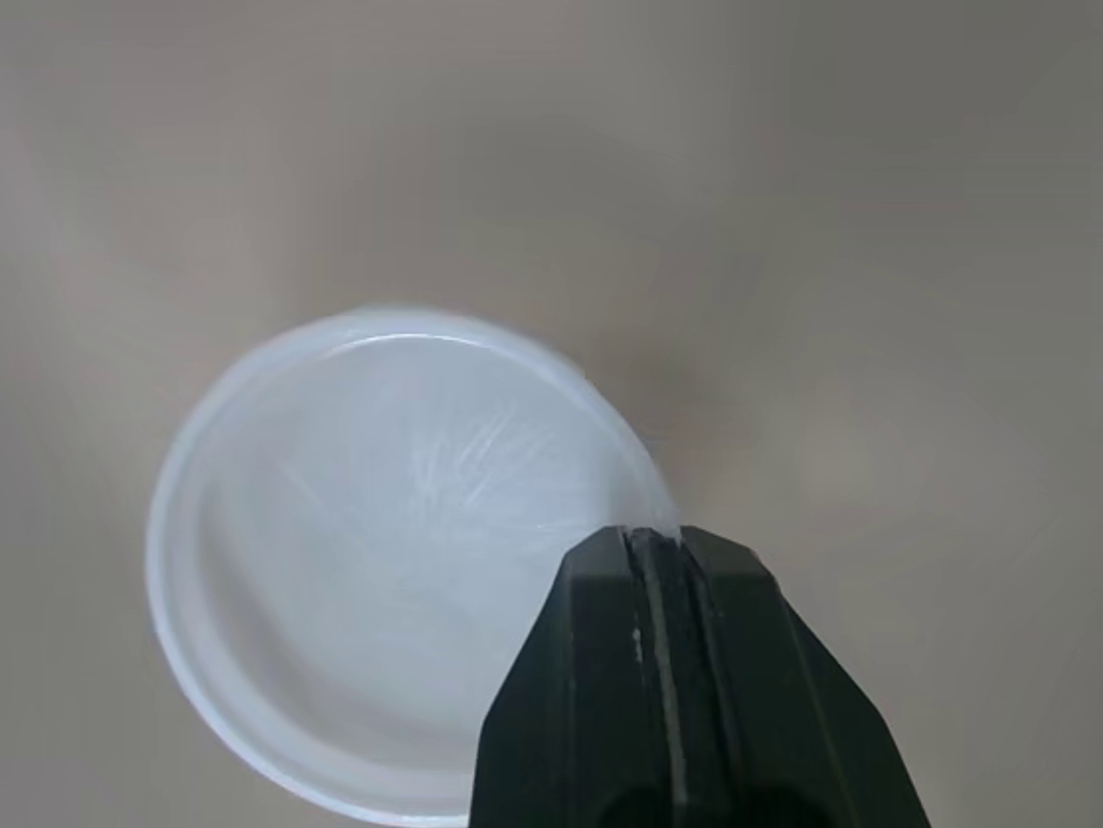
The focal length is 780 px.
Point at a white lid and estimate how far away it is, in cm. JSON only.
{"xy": [376, 493], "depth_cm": 11.0}
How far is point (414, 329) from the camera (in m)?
0.10
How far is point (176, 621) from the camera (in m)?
0.10
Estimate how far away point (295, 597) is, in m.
0.11
